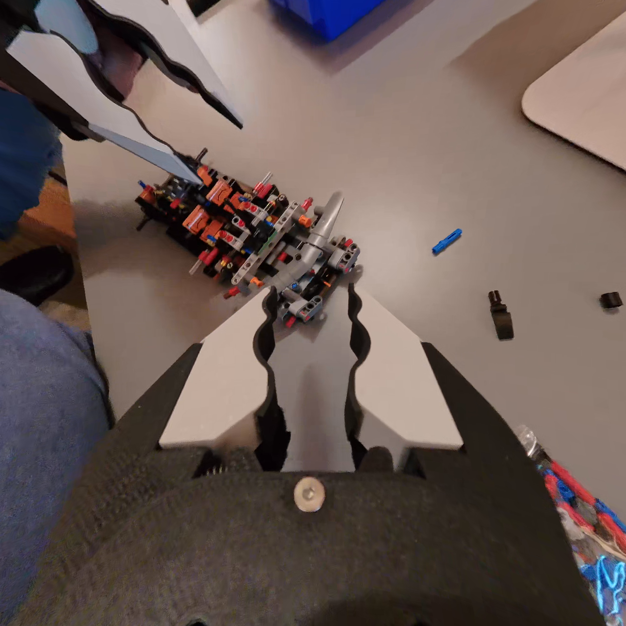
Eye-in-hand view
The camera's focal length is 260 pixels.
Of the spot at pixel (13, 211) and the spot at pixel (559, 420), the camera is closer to the spot at pixel (559, 420).
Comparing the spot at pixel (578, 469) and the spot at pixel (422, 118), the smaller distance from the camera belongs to the spot at pixel (578, 469).
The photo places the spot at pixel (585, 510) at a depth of 13.1cm.
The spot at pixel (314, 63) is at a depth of 30.3cm.
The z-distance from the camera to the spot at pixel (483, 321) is 17.6cm.
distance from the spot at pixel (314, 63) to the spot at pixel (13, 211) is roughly 36.4cm
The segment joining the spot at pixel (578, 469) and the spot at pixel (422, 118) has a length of 28.1cm.
